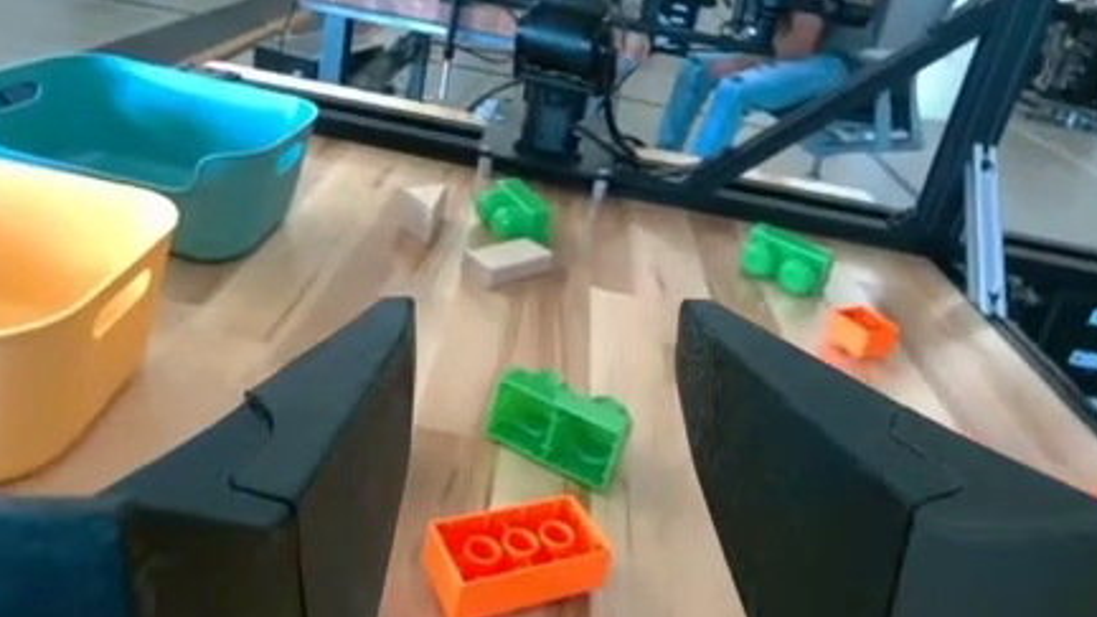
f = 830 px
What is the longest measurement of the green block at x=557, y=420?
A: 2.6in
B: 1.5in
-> A
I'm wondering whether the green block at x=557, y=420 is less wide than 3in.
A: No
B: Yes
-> B
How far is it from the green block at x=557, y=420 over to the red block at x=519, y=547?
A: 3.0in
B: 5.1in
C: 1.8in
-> A
